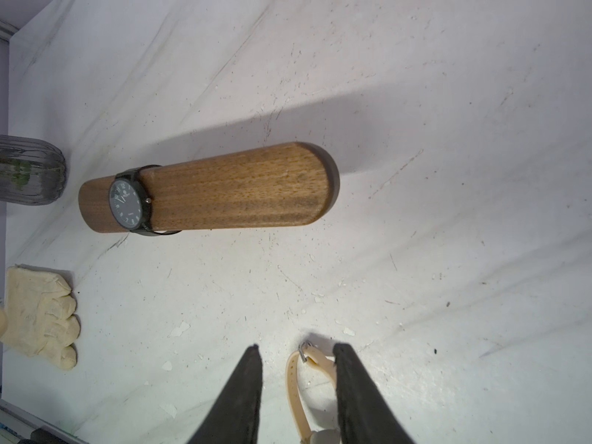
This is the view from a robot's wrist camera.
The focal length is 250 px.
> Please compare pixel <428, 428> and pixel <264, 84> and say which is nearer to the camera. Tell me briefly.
Checking pixel <428, 428> against pixel <264, 84>, the one with less depth is pixel <428, 428>.
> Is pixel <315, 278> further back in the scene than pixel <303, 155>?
yep
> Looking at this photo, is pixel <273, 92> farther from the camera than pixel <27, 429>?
nope
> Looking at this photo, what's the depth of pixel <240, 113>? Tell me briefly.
The distance between the lens and pixel <240, 113> is 27.2 centimeters.
